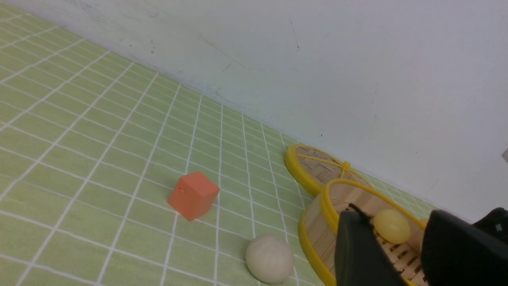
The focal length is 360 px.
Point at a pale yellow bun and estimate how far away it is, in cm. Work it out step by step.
Pixel: (391, 226)
Endpoints: (381, 237), (403, 216)
Apparent size = √((403 - 381)² + (237 - 216)²) = 30 px
Physical size ≈ 4.3 cm
Distance from the camera = focal length · physical size / apparent size = 360 · 4.3 / 30 = 51.6 cm
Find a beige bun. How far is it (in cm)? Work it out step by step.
Pixel: (270, 259)
Endpoints: (245, 259), (294, 259)
Apparent size = 294 - 245 = 49 px
Physical size ≈ 5.1 cm
Distance from the camera = focal length · physical size / apparent size = 360 · 5.1 / 49 = 37.5 cm
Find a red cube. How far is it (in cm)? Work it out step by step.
Pixel: (193, 195)
Endpoints: (178, 212), (208, 178)
Apparent size = √((208 - 178)² + (212 - 178)²) = 45 px
Physical size ≈ 4.8 cm
Distance from the camera = focal length · physical size / apparent size = 360 · 4.8 / 45 = 38.4 cm
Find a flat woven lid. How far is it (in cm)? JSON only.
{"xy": [318, 166], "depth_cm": 68.4}
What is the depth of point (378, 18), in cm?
73.6
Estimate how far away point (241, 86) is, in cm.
78.4
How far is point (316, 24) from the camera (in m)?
0.732
